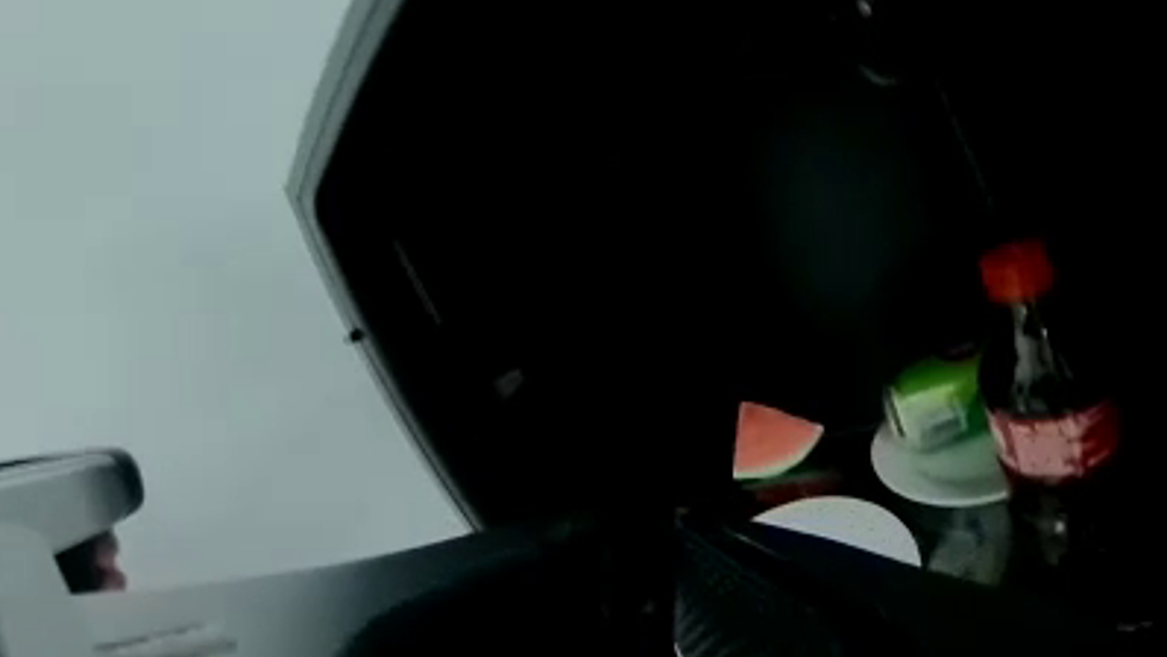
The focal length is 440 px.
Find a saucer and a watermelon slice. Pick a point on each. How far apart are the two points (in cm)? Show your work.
Saucer: pixel (948, 470), depth ≈ 24.0 cm
Watermelon slice: pixel (778, 444), depth ≈ 35.9 cm
Difference in the image plane ≈ 8.1 cm
Depth difference = 35.9 - 24.0 = 11.9 cm
Distance = sqrt(difference in the image plane^2 + depth difference^2) = sqrt(8.1^2 + 11.9^2) = 14.4 cm
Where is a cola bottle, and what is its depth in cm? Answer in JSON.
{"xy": [1042, 400], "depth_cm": 13.4}
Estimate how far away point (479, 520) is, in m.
0.233
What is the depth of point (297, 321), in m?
0.415
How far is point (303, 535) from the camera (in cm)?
35.2
